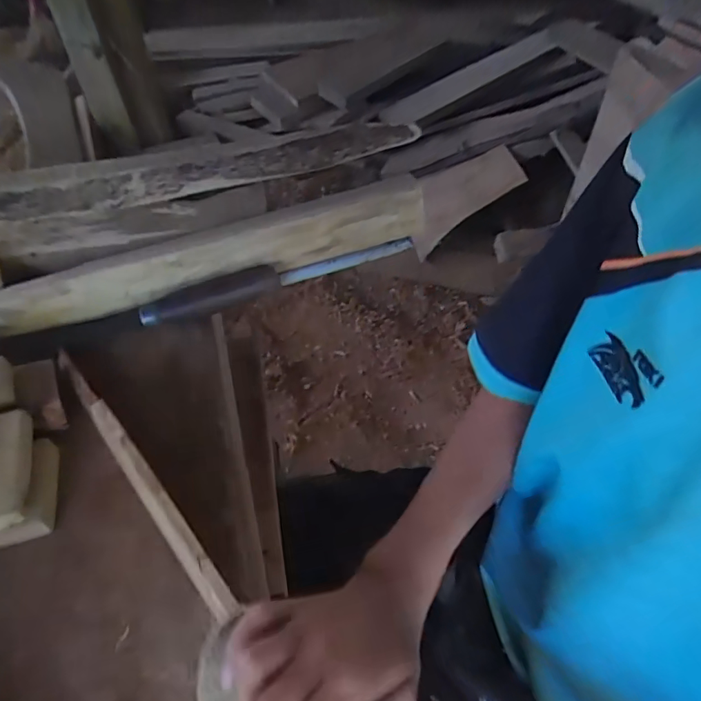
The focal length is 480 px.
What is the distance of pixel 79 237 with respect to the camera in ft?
1.568

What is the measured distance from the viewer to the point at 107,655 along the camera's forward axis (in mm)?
293

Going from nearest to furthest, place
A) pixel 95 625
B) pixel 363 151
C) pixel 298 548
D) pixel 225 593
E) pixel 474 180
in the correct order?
pixel 225 593
pixel 95 625
pixel 298 548
pixel 363 151
pixel 474 180

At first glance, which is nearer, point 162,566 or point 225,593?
point 225,593

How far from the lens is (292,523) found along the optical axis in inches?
20.16

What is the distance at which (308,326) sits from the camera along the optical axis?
4.672ft

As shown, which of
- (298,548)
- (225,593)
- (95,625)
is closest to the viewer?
(225,593)

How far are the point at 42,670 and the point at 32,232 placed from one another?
39.2 cm

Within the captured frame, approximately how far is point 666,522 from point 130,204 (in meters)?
0.524

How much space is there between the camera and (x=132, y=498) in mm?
344

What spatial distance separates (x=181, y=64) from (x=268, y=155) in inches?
86.74

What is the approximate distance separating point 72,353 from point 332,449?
85.0 cm

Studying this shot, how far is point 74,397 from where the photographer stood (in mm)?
391

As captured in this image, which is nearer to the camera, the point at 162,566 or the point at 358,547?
the point at 162,566

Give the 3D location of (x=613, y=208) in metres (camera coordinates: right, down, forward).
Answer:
(0.120, -0.065, 0.219)

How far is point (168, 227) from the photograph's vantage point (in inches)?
19.06

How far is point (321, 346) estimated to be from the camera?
1.401 meters

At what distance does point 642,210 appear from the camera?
19.6 cm

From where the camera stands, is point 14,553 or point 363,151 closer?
point 14,553

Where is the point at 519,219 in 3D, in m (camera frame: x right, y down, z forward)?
(0.550, -0.426, 1.566)

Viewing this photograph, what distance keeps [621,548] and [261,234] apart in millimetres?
385

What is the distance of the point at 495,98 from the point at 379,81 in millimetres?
439

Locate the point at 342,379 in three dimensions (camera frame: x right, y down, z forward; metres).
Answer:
(-0.022, 0.079, 1.332)
